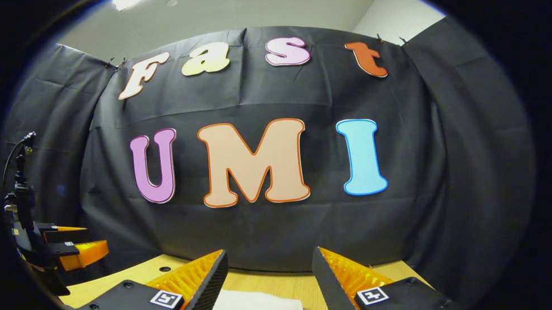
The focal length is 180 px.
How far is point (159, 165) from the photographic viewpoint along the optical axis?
0.64m

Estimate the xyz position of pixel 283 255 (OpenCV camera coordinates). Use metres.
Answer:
(0.029, 0.408, 0.556)

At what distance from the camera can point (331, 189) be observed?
55.1 centimetres

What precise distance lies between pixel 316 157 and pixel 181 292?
0.55m

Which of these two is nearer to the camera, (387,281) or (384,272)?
(387,281)

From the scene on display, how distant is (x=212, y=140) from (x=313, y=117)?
35.6 cm

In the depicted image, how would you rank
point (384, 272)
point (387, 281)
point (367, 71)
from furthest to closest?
point (367, 71) → point (384, 272) → point (387, 281)

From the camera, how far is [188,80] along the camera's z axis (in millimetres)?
672

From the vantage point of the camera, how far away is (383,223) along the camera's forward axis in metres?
0.50

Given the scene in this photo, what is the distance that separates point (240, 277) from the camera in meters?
0.52

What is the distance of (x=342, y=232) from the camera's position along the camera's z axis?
51.9 cm

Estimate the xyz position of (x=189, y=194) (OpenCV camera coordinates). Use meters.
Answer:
(-0.330, 0.161, 0.611)

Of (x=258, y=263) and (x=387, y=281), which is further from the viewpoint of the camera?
(x=258, y=263)

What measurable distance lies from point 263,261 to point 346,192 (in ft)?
1.40

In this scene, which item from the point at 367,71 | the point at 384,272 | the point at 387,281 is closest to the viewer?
the point at 387,281

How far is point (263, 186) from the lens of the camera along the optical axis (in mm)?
574

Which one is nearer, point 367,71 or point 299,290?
point 299,290

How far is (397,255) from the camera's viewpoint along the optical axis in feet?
1.56

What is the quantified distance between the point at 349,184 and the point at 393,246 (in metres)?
0.34

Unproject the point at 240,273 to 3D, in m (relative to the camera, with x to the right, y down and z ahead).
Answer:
(-0.139, 0.528, 0.556)

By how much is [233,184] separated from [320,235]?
1.159 feet

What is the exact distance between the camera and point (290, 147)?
582 millimetres

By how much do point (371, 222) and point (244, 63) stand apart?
0.82 metres
